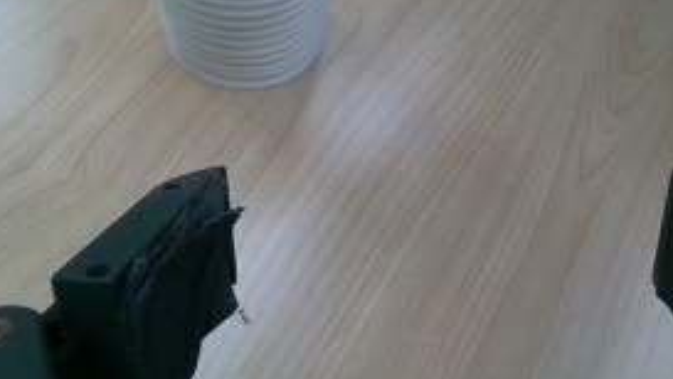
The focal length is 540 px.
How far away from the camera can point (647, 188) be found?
231 millimetres

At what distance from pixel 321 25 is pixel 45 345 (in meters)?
0.195

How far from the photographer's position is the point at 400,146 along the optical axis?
0.757 ft

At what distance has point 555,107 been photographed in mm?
248

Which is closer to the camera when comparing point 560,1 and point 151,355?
point 151,355

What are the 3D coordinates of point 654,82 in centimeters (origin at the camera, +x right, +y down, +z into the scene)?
(16.5, -5.6, 26.0)

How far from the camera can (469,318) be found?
19.8 cm

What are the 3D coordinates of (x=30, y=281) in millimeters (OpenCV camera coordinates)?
(-105, 32, 194)

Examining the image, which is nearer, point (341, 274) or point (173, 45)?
point (341, 274)

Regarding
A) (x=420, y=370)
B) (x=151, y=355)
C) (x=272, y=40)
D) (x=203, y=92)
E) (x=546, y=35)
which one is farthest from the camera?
(x=546, y=35)

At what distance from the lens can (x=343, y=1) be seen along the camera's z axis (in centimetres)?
26.7

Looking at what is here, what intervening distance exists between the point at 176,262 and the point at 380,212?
0.469 ft

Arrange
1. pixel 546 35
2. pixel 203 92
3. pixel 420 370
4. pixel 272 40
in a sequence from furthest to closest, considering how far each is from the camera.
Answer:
1. pixel 546 35
2. pixel 203 92
3. pixel 272 40
4. pixel 420 370

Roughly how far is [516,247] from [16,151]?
0.200 m

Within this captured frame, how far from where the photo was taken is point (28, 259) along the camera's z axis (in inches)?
7.79

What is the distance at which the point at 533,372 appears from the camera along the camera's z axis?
19.0 cm

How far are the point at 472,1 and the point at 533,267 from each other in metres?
0.147

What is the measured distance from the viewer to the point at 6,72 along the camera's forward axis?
0.234 metres

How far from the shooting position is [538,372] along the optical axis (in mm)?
190

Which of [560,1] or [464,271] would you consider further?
[560,1]

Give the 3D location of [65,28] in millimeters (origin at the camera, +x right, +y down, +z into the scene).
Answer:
(-118, -71, 246)

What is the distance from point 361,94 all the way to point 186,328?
0.175 metres

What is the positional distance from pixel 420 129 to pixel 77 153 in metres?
0.140
